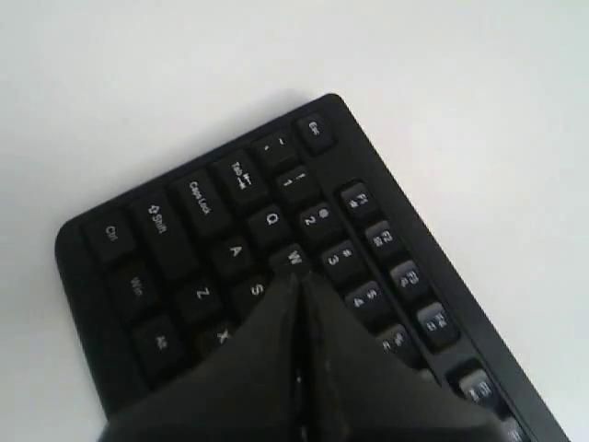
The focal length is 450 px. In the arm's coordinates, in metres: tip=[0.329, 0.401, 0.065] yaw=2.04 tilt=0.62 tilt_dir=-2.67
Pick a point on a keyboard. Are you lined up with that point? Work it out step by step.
Keyboard: pixel (203, 212)
Going straight down, the gripper lands at: (294, 327)
Offset right in the image ~ -0.039 m
Offset up in the image ~ 0.045 m
Image right, in the arm's axes = (cos(yaw), sin(yaw)) = (cos(2.04), sin(2.04)) = (-0.452, 0.892)
Image up, in the arm's axes = (-sin(yaw), cos(yaw)) = (-0.892, -0.452)
Move = offset right * image right + offset up * image up = -0.039 * (-0.452, 0.892) + 0.045 * (-0.892, -0.452) = (-0.023, -0.055) m
Target = tip + move = (0.329, 0.401) + (-0.023, -0.055) = (0.306, 0.346) m
Length of the move = sqrt((-0.023)**2 + (-0.055)**2) = 0.060 m
Lined up (within 0.02 m)? 0.060 >= 0.02, so no
